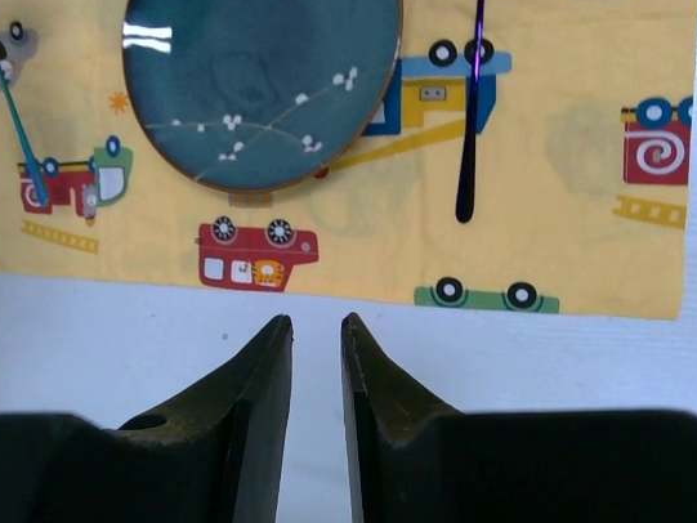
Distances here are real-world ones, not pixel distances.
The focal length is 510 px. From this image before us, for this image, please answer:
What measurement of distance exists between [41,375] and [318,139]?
0.353 meters

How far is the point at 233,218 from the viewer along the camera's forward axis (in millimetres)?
388

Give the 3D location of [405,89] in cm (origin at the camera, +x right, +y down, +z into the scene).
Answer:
(3.7, -11.4, 33.7)

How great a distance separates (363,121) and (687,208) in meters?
0.196

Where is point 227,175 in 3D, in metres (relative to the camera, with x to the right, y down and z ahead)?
(-0.086, -0.061, 0.359)

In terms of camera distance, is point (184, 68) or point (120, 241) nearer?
point (184, 68)

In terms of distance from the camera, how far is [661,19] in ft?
0.956

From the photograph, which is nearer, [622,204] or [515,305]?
[622,204]

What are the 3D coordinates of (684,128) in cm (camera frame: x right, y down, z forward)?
(19.2, -7.6, 29.3)

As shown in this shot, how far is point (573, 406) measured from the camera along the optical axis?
32.7cm

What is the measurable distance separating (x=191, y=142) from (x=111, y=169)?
0.095m

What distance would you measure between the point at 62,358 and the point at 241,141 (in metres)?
0.272

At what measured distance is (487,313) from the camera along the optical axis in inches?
13.29

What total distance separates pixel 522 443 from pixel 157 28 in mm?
417

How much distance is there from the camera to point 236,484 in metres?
0.079

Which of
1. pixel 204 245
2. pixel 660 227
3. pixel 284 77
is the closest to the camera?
pixel 660 227

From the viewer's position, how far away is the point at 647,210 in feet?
0.994

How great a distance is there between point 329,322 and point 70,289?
248 mm

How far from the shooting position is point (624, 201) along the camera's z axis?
1.004 feet

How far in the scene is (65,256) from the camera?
0.445m

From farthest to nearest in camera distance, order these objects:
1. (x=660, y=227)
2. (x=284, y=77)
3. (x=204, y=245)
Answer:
(x=204, y=245), (x=284, y=77), (x=660, y=227)

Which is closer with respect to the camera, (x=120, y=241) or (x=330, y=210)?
(x=330, y=210)

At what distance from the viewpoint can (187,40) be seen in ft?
1.227
